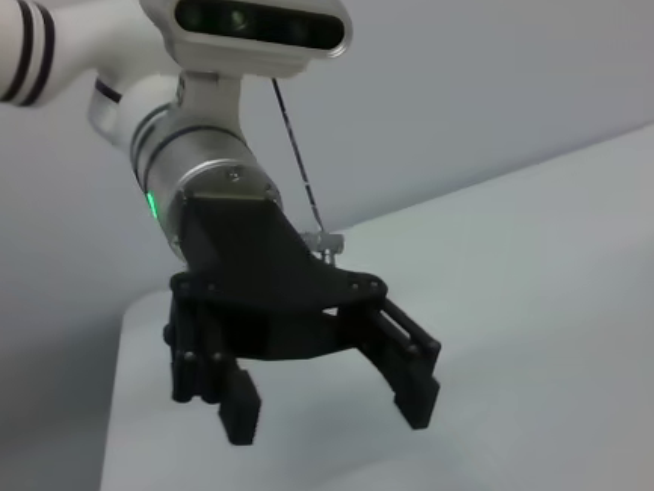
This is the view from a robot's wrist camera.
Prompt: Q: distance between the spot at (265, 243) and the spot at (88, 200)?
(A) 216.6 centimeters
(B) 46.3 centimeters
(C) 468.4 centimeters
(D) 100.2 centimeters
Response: (B)

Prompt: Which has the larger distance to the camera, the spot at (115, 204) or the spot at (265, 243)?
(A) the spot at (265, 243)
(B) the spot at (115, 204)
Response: (B)

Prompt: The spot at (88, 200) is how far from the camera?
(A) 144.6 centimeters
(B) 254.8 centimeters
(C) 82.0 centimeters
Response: (C)

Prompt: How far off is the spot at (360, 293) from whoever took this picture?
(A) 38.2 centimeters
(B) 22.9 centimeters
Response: (A)

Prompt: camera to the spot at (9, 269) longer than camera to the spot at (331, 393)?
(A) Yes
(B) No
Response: (A)

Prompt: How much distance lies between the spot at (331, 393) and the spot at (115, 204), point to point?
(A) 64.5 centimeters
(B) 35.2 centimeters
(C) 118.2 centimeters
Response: (B)

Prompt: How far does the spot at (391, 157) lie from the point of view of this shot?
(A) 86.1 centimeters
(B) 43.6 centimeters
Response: (A)

